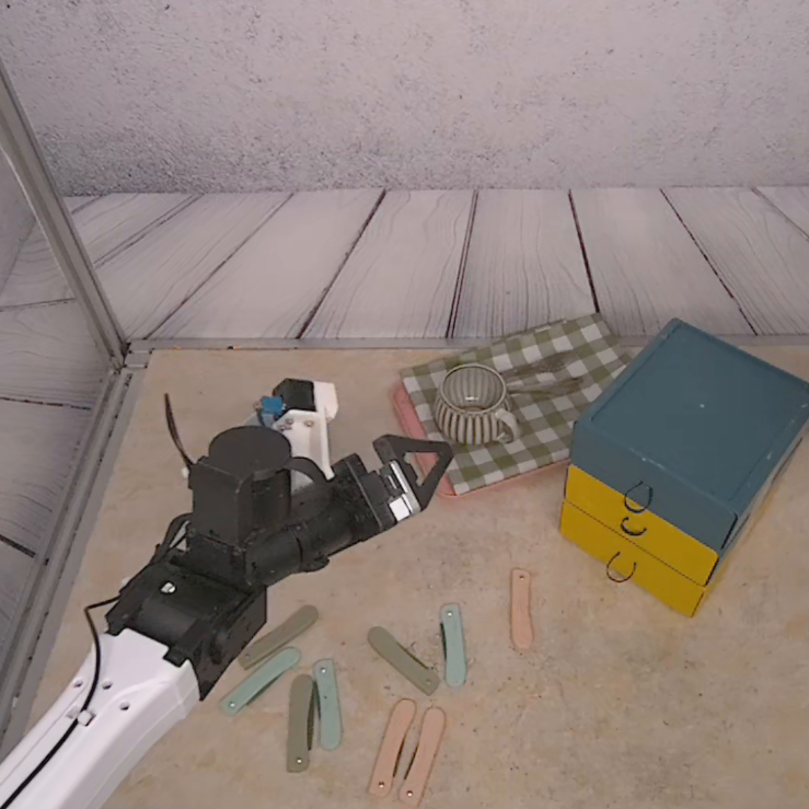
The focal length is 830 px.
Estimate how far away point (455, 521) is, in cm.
103.8
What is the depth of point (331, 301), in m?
1.22
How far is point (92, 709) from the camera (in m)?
0.48
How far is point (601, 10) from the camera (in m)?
0.91
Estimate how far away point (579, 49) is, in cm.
94.2
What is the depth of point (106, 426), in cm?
117.2
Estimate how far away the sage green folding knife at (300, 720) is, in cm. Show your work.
Opposite edges: (295, 769), (304, 670)
Real size ~ 10.0 cm
Apparent size = sqrt((304 - 295)**2 + (769 - 670)**2) = 99 px
Distance from the camera = focal length * real size / apparent size = 830 * 10.0 / 99 = 83.8 cm
